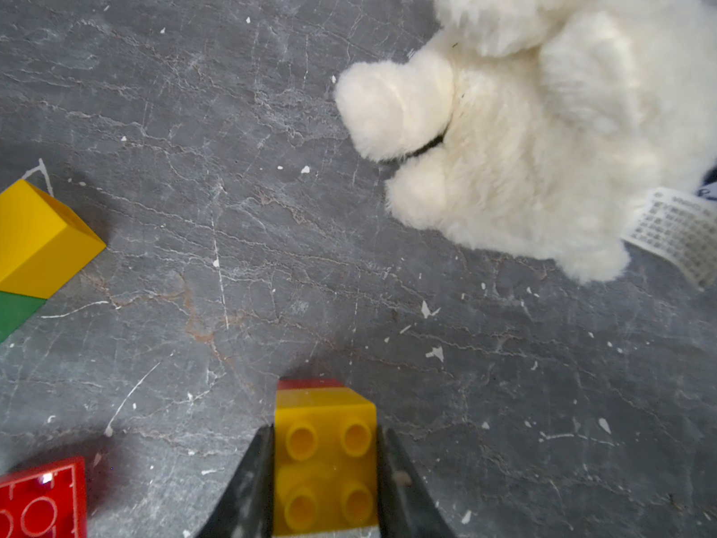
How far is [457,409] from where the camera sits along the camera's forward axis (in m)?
0.179

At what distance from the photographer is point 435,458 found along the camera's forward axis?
0.171 meters

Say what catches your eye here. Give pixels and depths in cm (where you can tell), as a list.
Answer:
- yellow brick (326, 462): 8.4 cm
- red brick (310, 383)

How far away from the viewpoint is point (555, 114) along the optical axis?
0.397ft

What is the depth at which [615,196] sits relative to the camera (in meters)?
0.117

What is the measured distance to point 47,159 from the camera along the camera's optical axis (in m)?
0.157

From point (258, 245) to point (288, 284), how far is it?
28mm

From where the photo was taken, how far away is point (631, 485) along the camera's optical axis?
19.3 cm

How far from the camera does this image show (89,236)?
0.460 ft

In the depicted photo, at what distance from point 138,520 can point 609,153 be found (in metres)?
0.242

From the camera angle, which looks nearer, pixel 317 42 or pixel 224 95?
pixel 224 95

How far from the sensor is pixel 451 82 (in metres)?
0.161

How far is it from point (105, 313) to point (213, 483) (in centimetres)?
10.0

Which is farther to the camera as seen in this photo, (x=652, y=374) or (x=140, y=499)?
(x=652, y=374)

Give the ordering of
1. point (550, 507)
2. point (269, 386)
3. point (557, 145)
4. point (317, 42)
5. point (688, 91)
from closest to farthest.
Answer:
point (688, 91) < point (557, 145) < point (269, 386) < point (550, 507) < point (317, 42)

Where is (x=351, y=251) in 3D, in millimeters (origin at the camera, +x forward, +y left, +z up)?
(185, 6, 10)

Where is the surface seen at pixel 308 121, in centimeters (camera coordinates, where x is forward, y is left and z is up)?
(19.7, 3.4, 9.1)
